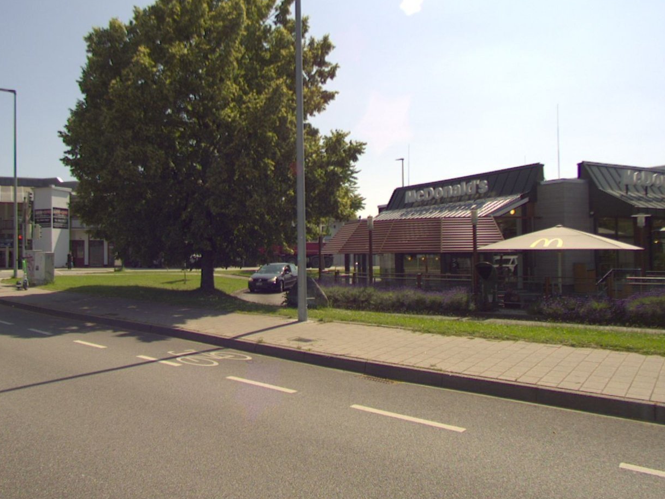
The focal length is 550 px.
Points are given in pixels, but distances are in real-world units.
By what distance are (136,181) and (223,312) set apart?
5953 millimetres

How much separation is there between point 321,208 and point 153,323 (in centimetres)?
572

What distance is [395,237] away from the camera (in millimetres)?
23193

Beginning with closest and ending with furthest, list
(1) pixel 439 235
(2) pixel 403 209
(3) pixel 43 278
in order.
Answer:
(3) pixel 43 278 < (1) pixel 439 235 < (2) pixel 403 209

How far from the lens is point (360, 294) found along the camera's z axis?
1975 centimetres

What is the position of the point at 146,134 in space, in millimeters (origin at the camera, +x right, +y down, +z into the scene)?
(-4661, -2811, 13186)

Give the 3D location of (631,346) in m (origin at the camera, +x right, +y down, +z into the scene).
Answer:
(3.97, 1.26, 7.99)

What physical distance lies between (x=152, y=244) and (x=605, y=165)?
63.4 ft

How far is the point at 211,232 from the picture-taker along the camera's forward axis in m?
14.3

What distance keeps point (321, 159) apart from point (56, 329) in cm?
772

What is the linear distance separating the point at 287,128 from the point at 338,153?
155 cm

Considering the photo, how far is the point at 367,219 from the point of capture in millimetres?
20191

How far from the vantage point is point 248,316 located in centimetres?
1135

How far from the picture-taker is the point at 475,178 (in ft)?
89.9

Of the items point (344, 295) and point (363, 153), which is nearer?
point (363, 153)

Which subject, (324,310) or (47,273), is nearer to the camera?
(324,310)

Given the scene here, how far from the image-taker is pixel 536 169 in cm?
2458

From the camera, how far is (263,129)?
41.8 feet

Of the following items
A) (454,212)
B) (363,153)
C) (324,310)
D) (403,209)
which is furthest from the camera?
(403,209)

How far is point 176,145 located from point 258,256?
406cm

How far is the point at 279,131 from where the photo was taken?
48.2 feet

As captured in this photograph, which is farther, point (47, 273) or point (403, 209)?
point (403, 209)

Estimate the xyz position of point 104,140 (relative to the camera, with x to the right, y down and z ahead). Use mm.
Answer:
(-6382, -2968, 14542)
